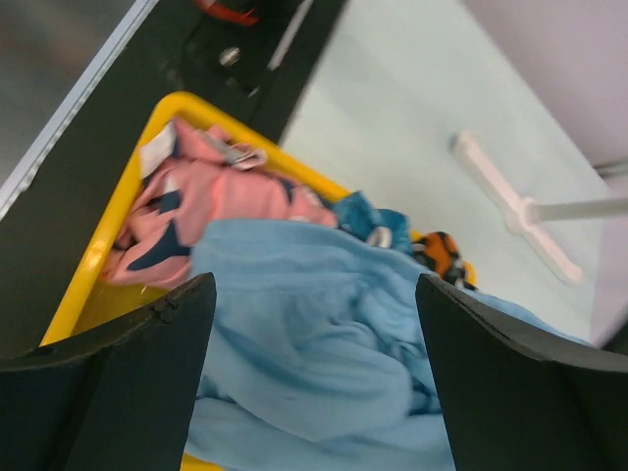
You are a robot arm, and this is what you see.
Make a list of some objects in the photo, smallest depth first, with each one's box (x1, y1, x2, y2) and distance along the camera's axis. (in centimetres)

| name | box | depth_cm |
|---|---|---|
| yellow bin | [42, 92, 348, 471] | 25.3 |
| pink and navy cloth | [103, 118, 337, 288] | 26.2 |
| orange and black cloth | [412, 232, 477, 290] | 38.0 |
| white metal stand | [453, 131, 628, 283] | 58.3 |

